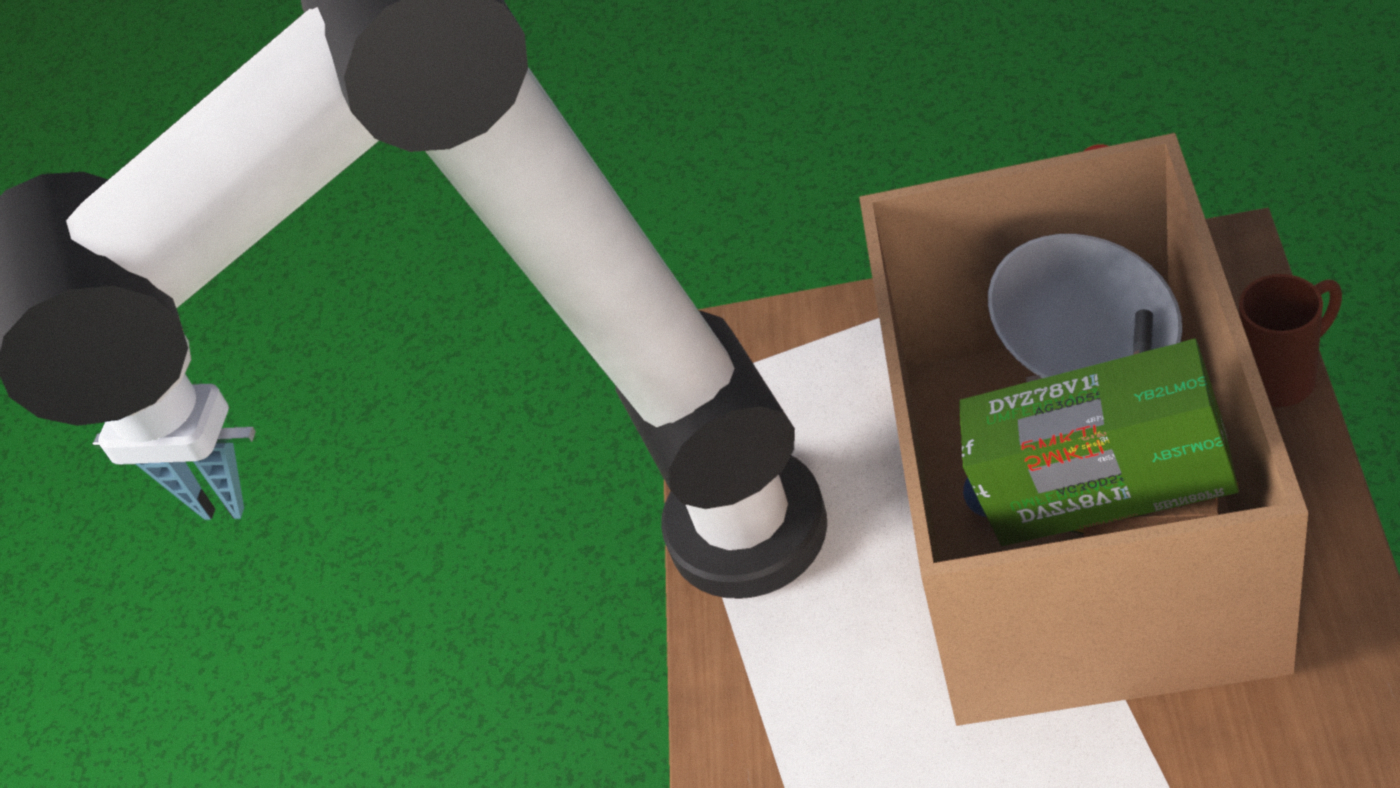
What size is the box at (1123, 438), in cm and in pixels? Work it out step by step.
Physical size ≈ 17.5 cm
Edges: (968, 477), (1220, 414)
Apparent size = √((1220 − 968)² + (477 − 414)²) = 260 px
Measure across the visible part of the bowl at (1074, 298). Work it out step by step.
Physical size ≈ 14.6 cm
Edges: (992, 320), (1161, 276)
Apparent size = √((1161 − 992)² + (320 − 276)²) = 175 px
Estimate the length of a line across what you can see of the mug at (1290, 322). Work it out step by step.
Physical size ≈ 11.2 cm
Edges: (1290, 275), (1290, 405)
Apparent size = 405 − 275 = 130 px
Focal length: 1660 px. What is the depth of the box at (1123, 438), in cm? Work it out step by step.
Depth = focal length × physical size ÷ apparent size = 1660 × 17.5 ÷ 260 = 111.7 cm
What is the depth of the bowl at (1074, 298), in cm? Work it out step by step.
Depth = focal length × physical size ÷ apparent size = 1660 × 14.6 ÷ 175 = 138.5 cm
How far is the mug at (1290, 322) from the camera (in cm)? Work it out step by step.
Depth = focal length × physical size ÷ apparent size = 1660 × 11.2 ÷ 130 = 143.0 cm
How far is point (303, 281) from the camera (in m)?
3.24
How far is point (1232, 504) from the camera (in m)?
1.35
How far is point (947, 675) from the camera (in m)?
1.25
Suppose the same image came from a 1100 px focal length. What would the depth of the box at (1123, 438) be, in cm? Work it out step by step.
Depth = focal length × physical size ÷ apparent size = 1100 × 17.5 ÷ 260 = 74.0 cm
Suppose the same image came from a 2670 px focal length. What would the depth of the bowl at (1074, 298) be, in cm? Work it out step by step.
Depth = focal length × physical size ÷ apparent size = 2670 × 14.6 ÷ 175 = 222.8 cm
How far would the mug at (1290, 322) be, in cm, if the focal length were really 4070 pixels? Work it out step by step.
Depth = focal length × physical size ÷ apparent size = 4070 × 11.2 ÷ 130 = 350.6 cm
